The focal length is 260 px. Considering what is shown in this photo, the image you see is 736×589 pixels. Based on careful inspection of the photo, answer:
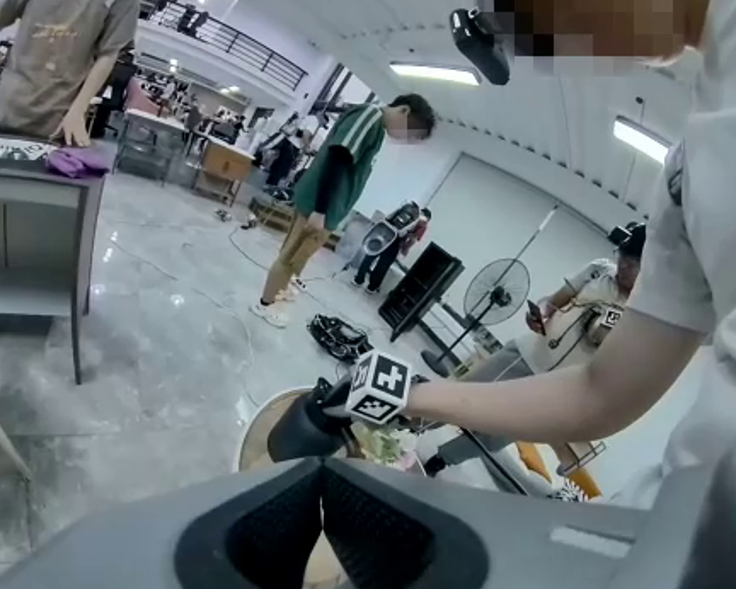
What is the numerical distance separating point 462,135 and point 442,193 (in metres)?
1.07

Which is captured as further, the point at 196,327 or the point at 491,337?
the point at 491,337

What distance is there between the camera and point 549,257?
3.27m

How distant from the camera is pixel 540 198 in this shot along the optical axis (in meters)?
3.40

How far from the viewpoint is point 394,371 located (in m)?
0.36

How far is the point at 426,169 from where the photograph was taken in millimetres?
4448

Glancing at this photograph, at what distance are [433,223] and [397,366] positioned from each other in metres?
4.32

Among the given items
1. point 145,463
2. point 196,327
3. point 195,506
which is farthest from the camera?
point 196,327

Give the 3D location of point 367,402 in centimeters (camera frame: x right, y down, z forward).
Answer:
(0.2, 15.1, 34.0)

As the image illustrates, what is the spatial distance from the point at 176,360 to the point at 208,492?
4.075ft

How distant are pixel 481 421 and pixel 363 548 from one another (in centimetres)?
29.2

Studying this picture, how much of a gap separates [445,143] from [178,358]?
16.208 ft

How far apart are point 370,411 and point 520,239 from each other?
156.65 inches

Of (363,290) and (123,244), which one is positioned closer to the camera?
(123,244)

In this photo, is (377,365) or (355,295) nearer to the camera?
(377,365)

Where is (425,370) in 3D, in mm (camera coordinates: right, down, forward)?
(629, 800, 2697)

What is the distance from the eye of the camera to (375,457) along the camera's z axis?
0.59 m

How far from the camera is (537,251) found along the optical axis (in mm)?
3384

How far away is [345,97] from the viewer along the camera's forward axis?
607.6 cm

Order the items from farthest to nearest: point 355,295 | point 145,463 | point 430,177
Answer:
point 430,177 > point 355,295 > point 145,463

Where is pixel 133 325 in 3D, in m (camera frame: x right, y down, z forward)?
(-1.124, 0.119, 0.925)

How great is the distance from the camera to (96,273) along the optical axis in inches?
38.59

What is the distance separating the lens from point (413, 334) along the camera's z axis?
3423 mm
